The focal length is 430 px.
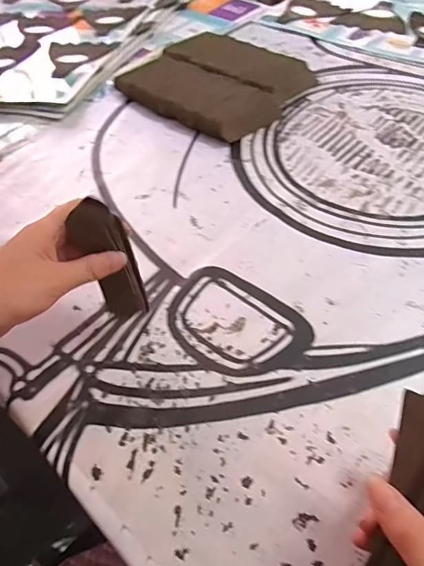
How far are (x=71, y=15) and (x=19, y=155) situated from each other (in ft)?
1.39

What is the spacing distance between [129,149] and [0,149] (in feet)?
0.59

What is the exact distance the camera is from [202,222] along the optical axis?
470 mm

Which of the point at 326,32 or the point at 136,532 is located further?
the point at 326,32

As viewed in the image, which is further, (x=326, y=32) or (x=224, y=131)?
(x=326, y=32)

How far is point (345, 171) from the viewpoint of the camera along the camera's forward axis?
1.628ft

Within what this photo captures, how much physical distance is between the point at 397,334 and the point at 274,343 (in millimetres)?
104

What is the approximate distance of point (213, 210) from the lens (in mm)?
480

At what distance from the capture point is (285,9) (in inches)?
30.97

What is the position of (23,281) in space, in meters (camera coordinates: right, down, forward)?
(-0.129, -0.001, 0.291)

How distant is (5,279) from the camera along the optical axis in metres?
0.28

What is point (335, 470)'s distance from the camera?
0.983ft

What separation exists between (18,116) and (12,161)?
9.8cm

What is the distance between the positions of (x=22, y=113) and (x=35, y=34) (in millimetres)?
257

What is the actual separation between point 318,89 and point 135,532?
0.59 metres

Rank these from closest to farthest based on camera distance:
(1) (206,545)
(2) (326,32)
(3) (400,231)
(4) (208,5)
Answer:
(1) (206,545), (3) (400,231), (2) (326,32), (4) (208,5)

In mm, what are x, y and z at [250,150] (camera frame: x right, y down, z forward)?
(48, -168, 540)

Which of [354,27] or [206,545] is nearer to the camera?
[206,545]

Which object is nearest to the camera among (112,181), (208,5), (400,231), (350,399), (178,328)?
(350,399)

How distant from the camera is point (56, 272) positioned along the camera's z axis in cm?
30.5

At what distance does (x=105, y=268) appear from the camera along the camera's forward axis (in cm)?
32.7

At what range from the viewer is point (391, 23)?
72.1 centimetres

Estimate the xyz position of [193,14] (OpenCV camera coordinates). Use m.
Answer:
(-0.036, -0.516, 0.820)
